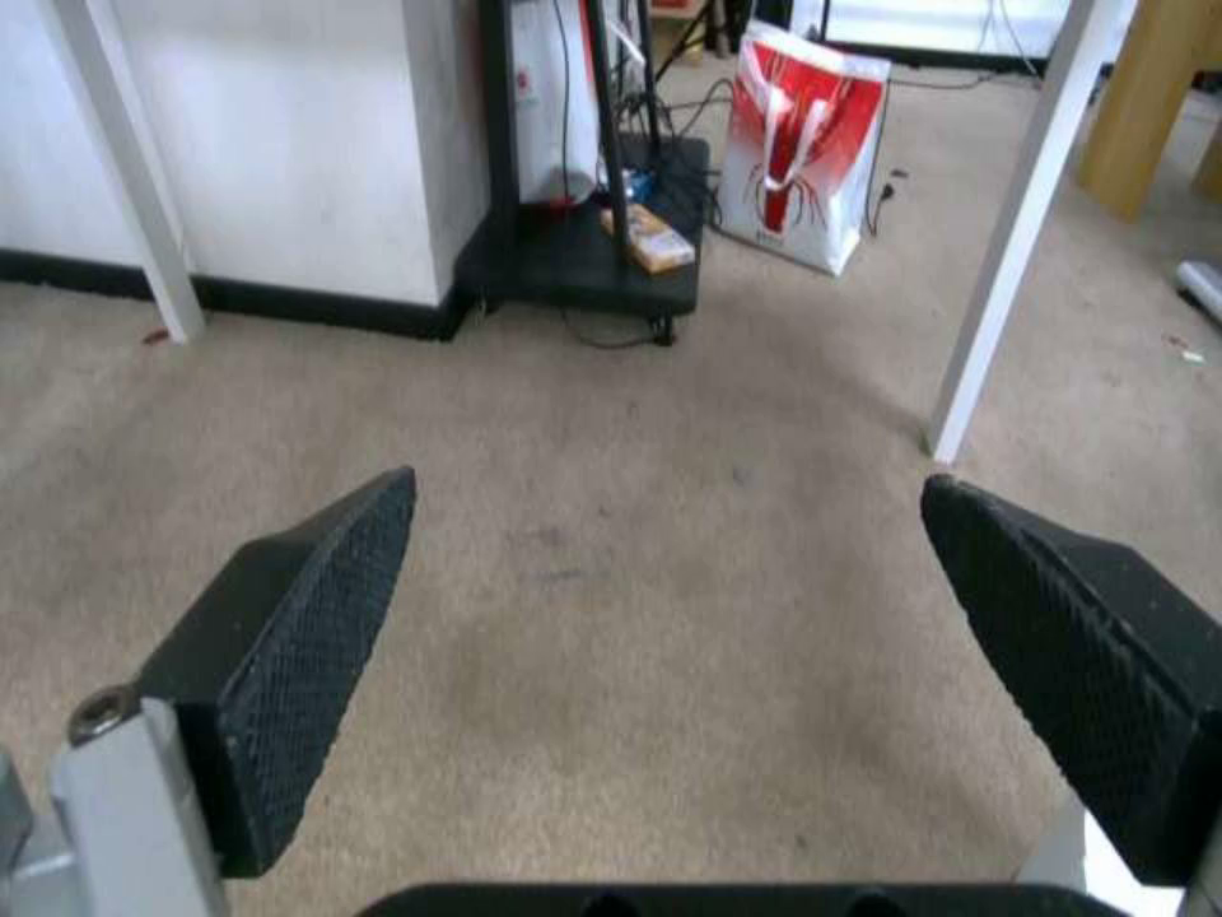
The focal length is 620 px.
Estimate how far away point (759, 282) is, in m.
1.227
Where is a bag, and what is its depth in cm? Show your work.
Position in the image: (808, 99)
Opposite edges: (728, 136), (872, 160)
Size in the image = sqrt((872 - 728)**2 + (160 - 136)**2) = 146 px
Physical size ~ 28.2 cm
Distance from the camera = focal length * physical size / size in the image = 620 * 28.2 / 146 = 119.8 cm
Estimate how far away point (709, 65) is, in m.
2.266
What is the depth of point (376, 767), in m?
0.562
